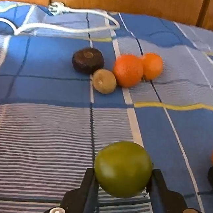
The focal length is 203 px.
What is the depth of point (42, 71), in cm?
23.4
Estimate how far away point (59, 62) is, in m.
0.250
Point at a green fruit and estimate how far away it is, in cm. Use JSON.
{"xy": [123, 168], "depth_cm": 10.1}
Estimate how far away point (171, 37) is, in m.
0.349
